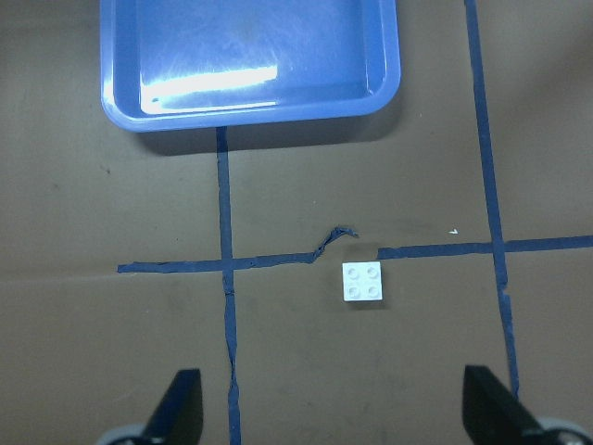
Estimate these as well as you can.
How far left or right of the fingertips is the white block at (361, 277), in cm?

4.0 cm to the right

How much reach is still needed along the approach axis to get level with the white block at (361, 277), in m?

0.199 m

